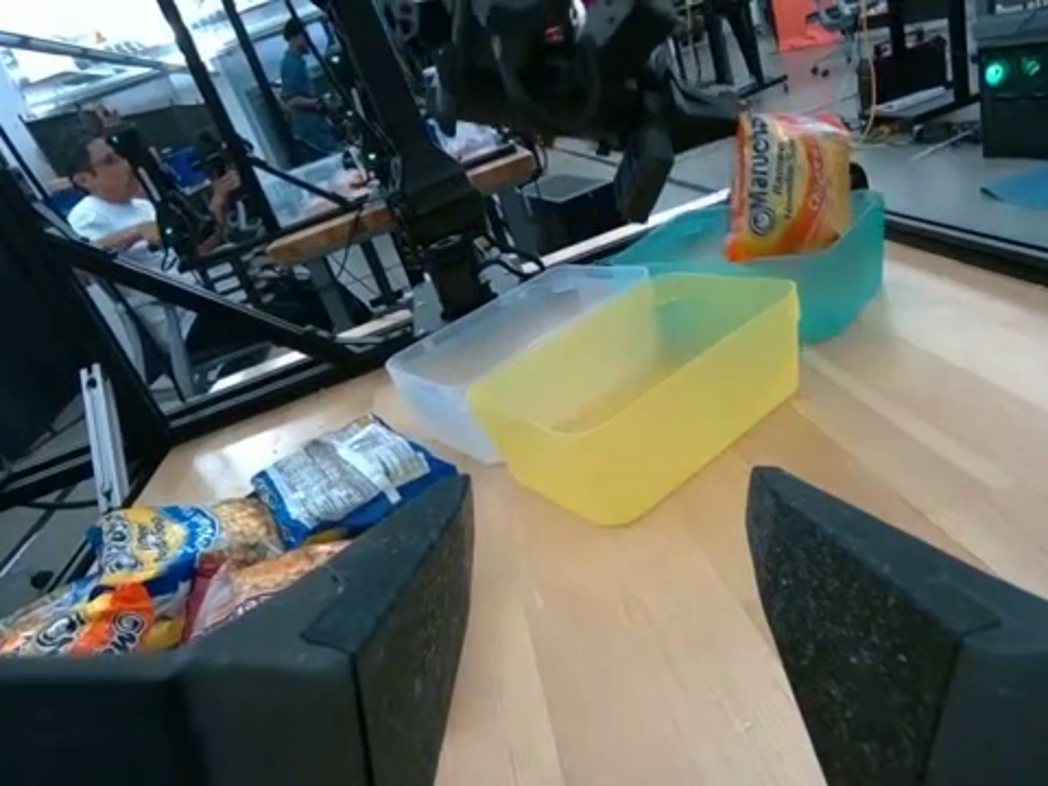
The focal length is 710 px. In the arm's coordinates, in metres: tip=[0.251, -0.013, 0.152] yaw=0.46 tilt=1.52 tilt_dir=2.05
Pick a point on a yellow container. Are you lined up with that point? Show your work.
Yellow container: at (614, 435)
Spot straight below the gripper: below the picture
Error right in the picture ≈ -0.008 m
Error up in the picture ≈ 0.226 m
Picture right, in the arm's axes = (cos(yaw), sin(yaw)) = (cos(0.46), sin(0.46)) = (0.896, 0.444)
Picture up, in the arm's axes = (-sin(yaw), cos(yaw)) = (-0.444, 0.896)
Move = error right · picture right + error up · picture up = -0.008 · (0.896, 0.444) + 0.226 · (-0.444, 0.896) = (-0.108, 0.199) m
New position = tip + move = (0.251, -0.013) + (-0.108, 0.199) = (0.143, 0.186) m
Distance to move = √((-0.108)² + 0.199²) = 0.226 m
Lined up (within 0.02 m)? 0.226 ≥ 0.02, so no
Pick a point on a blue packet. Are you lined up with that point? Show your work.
Blue packet: at (332, 490)
Spot straight below the gripper: below the picture
Error right in the picture ≈ -0.199 m
Error up in the picture ≈ 0.307 m
Picture right, in the arm's axes = (cos(yaw), sin(yaw)) = (cos(0.46), sin(0.46)) = (0.896, 0.444)
Picture up, in the arm's axes = (-sin(yaw), cos(yaw)) = (-0.444, 0.896)
Move = error right · picture right + error up · picture up = -0.199 · (0.896, 0.444) + 0.307 · (-0.444, 0.896) = (-0.315, 0.187) m
New position = tip + move = (0.251, -0.013) + (-0.315, 0.187) = (-0.064, 0.174) m
Distance to move = √((-0.315)² + 0.187²) = 0.366 m
Lined up (within 0.02 m)? 0.366 ≥ 0.02, so no
